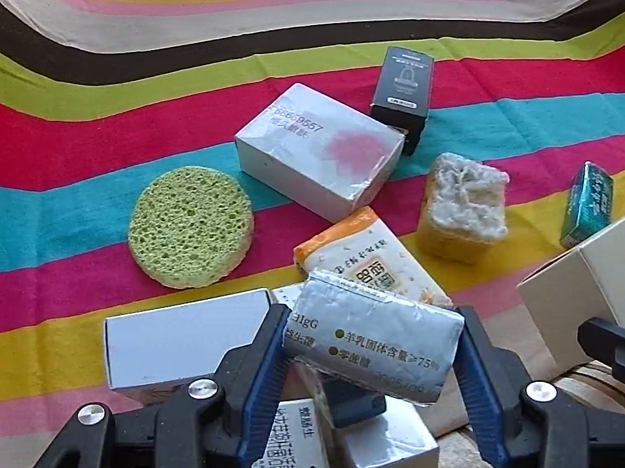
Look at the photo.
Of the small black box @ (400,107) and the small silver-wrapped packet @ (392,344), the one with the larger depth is the small black box.
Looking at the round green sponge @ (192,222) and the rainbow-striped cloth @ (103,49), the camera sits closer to the round green sponge.
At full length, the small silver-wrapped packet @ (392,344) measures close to 4.3 centimeters.
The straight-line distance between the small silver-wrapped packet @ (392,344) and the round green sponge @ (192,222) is 16.3 centimeters.
